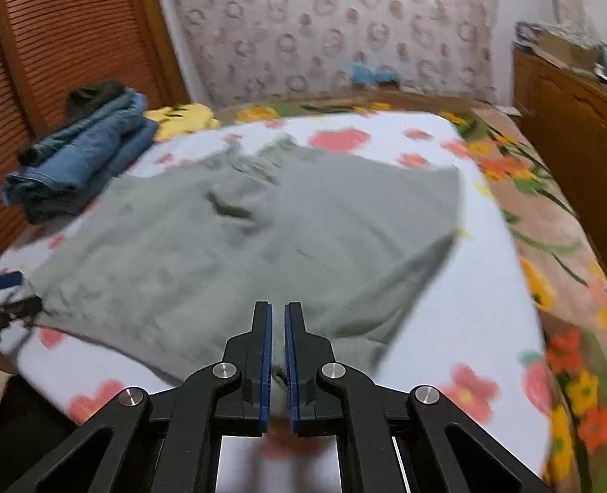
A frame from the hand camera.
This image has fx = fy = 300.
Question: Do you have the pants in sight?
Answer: Yep.

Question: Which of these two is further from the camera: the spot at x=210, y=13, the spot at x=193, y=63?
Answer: The spot at x=193, y=63.

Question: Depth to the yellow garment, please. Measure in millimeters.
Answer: 1151 millimetres.

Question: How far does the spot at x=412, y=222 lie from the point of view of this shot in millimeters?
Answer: 247 millimetres.

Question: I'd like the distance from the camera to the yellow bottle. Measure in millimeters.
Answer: I can't answer that: there isn't a yellow bottle in the photo.

